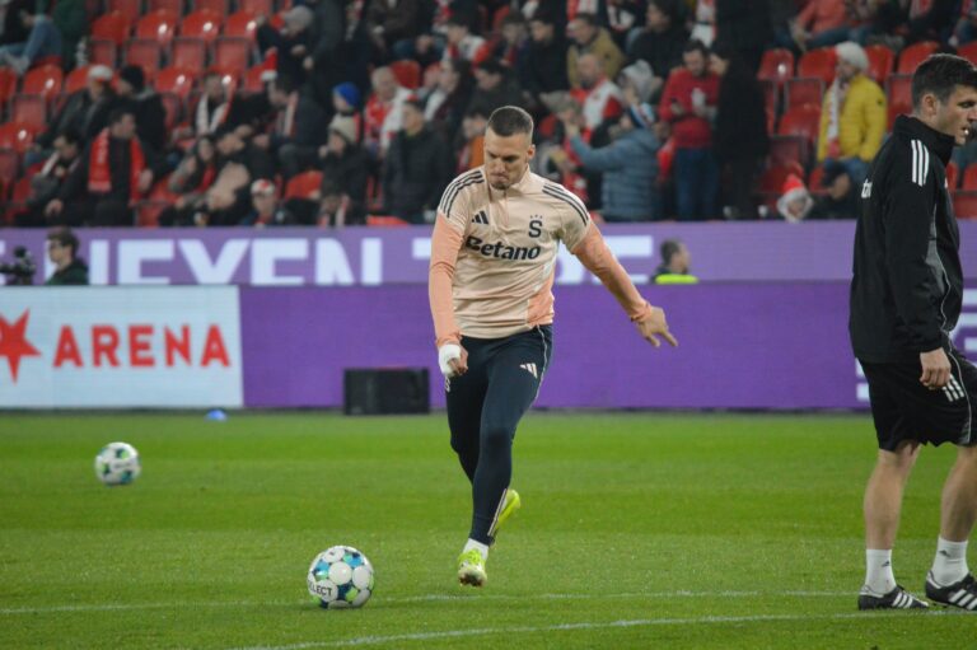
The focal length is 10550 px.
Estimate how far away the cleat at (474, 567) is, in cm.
3645.0
